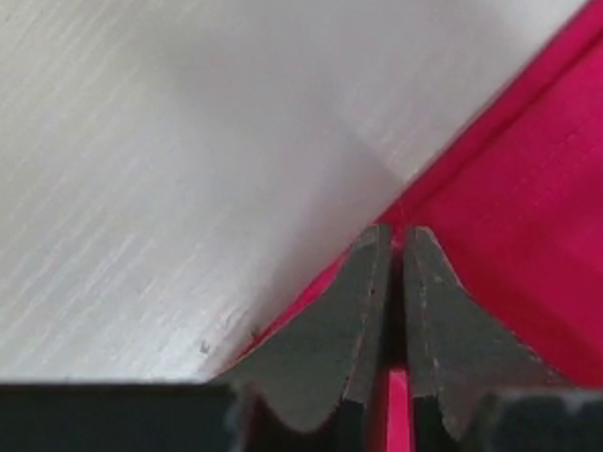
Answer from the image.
distance camera to point (x=184, y=227) (cm) ... 20.7
point-to-point distance point (x=58, y=375)–point (x=106, y=273) (cm) ... 3.0
range to point (x=381, y=88) (cm) ... 19.5
point (x=58, y=375) depth (from camera) (cm) ... 21.9
estimated depth of point (x=70, y=123) (cm) ... 20.1
